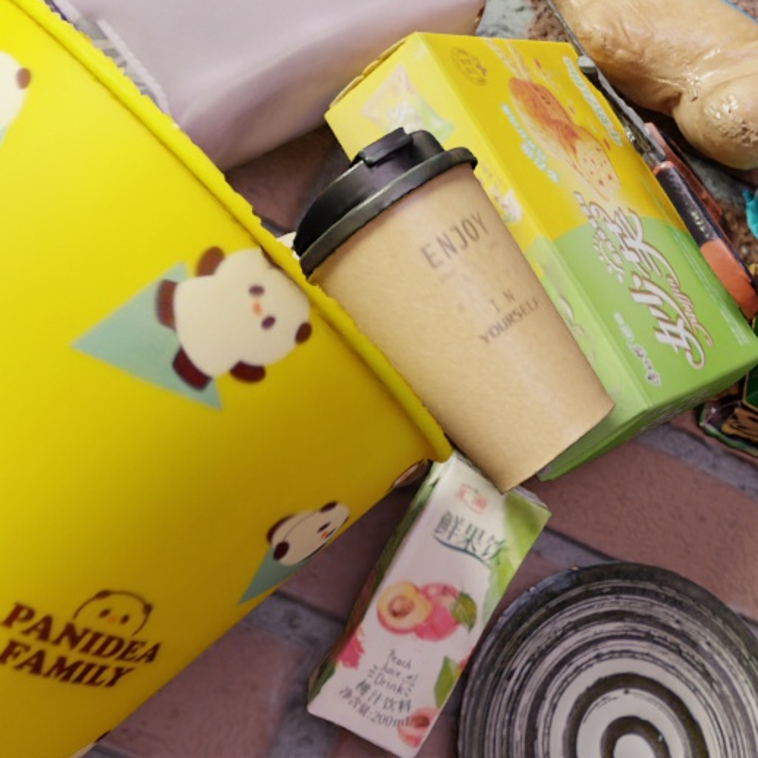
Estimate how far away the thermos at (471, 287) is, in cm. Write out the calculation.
Edges: (350, 158), (589, 433)
Real size across the line of sight ≈ 15.1 cm
Size in the image = sqrt((589 - 350)^2 + (433 - 158)^2) = 364 px
Focal length ≈ 1350 px
Distance from the camera = focal length * real size / size in the image = 1350 * 15.1 / 364 = 56.0 cm
